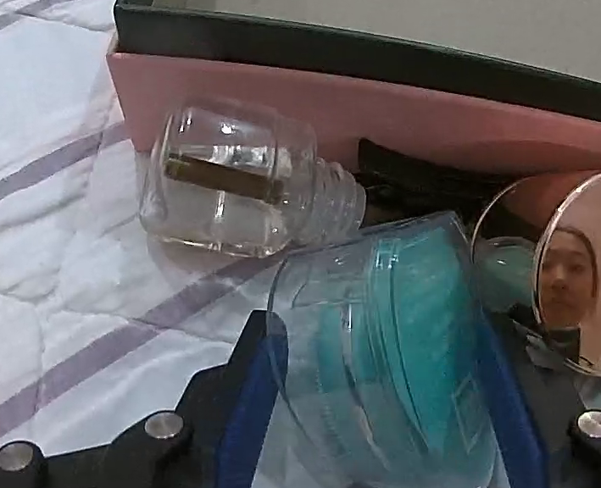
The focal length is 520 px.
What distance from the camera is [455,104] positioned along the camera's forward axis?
0.396ft

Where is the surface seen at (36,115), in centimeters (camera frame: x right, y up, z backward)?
(-8.8, 3.9, -15.2)

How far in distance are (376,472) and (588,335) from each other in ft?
0.17

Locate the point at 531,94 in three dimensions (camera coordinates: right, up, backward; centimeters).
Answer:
(5.6, 3.6, -11.6)

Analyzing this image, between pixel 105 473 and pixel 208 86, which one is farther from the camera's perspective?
pixel 208 86

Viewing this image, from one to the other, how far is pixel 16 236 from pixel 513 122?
14.3cm

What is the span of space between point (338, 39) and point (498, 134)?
0.05 metres

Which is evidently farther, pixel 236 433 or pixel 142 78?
pixel 142 78

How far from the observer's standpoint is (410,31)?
179 mm

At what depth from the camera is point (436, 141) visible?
0.443ft

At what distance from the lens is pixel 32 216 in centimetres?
14.1

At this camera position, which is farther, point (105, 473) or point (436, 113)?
point (436, 113)

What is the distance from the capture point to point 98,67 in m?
0.16

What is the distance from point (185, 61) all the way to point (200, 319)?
6.7cm

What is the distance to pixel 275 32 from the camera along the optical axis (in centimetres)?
10.7

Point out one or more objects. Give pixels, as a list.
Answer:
- clear teal-filled plastic case (387, 354)

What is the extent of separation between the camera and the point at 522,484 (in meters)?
0.07

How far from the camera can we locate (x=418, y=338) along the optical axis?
0.10 meters
